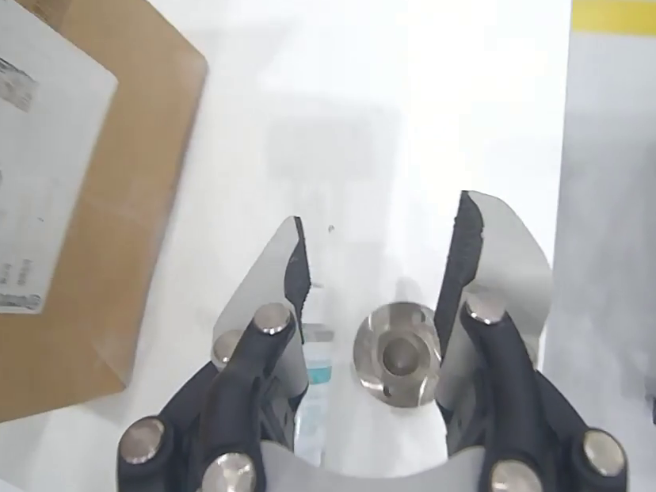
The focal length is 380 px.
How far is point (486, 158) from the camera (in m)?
0.22
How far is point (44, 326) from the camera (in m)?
0.19
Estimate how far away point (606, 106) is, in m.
0.81
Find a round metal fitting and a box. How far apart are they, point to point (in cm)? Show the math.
Round metal fitting: pixel (397, 352), depth: about 19.6 cm
Box: pixel (101, 271), depth: about 21.6 cm
Difference across the image: about 17.2 cm
Depth difference = 21.6 - 19.6 = 2.0 cm
Total distance = sqrt(difference across the image^2 + depth difference^2) = sqrt(17.2^2 + 2.0^2) = 17.3 cm
